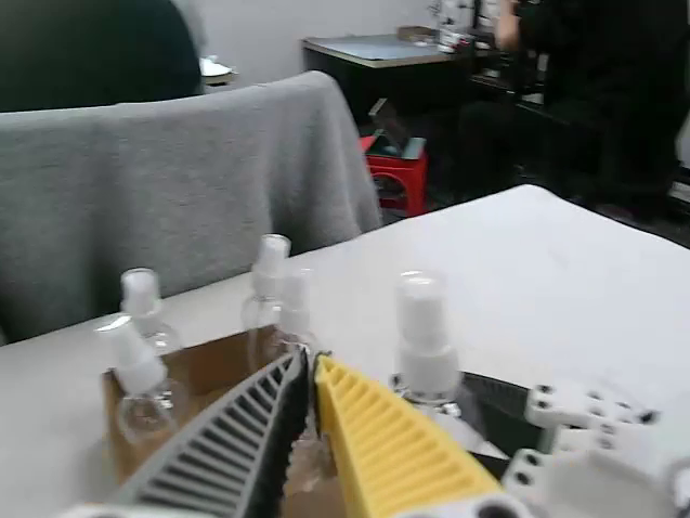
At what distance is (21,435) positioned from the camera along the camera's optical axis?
1.264ft

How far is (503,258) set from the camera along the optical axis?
23.13 inches

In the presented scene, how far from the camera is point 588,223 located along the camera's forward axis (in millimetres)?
651

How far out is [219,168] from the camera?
50.9cm

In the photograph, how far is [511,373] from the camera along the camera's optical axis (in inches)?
16.96

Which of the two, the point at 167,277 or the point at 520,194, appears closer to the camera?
the point at 167,277

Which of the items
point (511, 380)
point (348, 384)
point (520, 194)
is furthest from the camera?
point (520, 194)

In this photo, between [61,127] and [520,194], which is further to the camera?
[520,194]

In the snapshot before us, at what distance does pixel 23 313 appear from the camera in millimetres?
475

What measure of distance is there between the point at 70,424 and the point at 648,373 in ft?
1.589

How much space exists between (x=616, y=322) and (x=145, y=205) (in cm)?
47.7

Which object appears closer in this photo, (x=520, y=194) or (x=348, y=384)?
(x=348, y=384)

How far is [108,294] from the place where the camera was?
1.667 ft

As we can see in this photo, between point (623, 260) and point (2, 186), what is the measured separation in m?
0.636

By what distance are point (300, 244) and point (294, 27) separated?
5.896ft

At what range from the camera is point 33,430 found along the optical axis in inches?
15.32

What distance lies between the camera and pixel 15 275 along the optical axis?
0.447 meters

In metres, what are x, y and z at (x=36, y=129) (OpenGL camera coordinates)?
(-0.262, 0.110, -0.418)

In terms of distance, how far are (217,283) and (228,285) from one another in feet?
0.047

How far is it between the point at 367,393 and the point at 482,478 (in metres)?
0.029

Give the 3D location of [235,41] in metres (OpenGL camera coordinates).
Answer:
(-0.451, 0.895, -2.025)

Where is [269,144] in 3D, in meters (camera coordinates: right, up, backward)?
(-0.082, 0.124, -0.531)

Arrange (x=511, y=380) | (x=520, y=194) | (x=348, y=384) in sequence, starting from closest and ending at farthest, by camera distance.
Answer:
1. (x=348, y=384)
2. (x=511, y=380)
3. (x=520, y=194)
